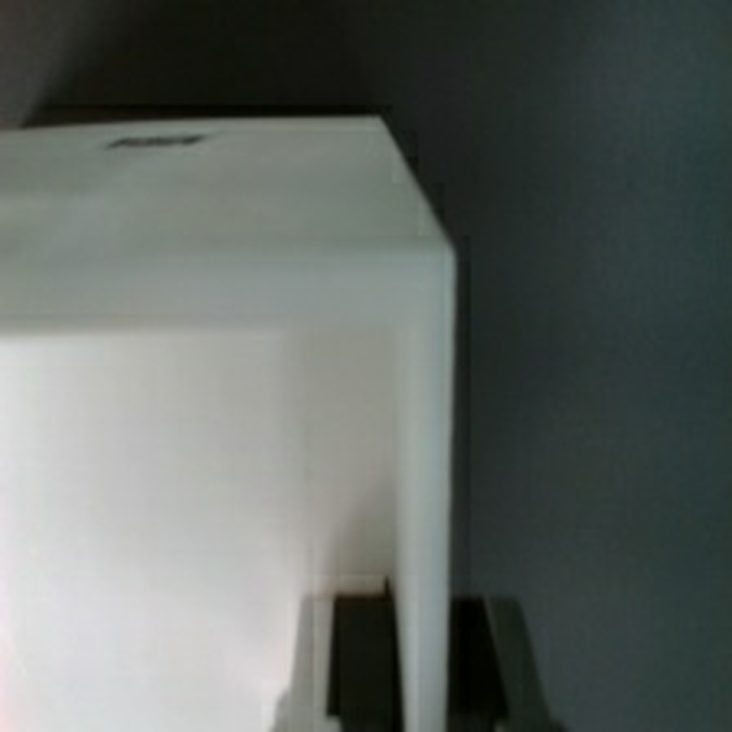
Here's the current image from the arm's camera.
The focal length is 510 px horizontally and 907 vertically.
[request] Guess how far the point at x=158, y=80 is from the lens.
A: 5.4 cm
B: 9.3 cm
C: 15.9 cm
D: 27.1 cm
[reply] C
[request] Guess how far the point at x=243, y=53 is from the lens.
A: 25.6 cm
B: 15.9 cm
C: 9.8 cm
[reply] B
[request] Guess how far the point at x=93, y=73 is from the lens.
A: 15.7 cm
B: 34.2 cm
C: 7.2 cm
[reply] A
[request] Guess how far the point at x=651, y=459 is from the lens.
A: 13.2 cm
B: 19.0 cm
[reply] B
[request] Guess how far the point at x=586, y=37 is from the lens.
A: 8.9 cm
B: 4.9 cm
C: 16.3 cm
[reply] C
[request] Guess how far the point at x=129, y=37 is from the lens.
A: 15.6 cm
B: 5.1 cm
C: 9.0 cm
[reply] A
